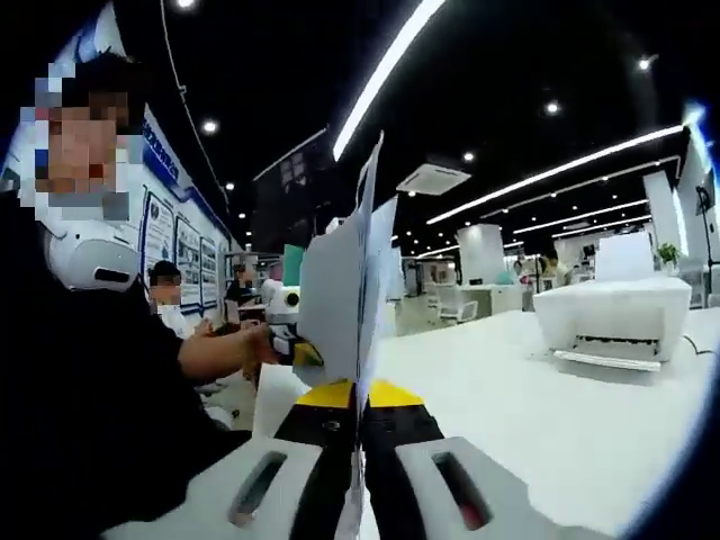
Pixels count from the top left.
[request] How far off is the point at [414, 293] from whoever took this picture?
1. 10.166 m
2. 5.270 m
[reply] 2
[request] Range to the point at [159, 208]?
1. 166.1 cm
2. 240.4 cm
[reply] 1
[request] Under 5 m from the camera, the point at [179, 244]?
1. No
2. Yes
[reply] 2
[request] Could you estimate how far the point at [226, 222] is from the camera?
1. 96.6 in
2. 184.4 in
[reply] 2
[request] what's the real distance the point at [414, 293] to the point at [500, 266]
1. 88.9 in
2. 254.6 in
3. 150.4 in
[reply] 1
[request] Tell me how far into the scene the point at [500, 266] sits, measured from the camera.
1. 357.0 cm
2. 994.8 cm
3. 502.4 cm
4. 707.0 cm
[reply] 3
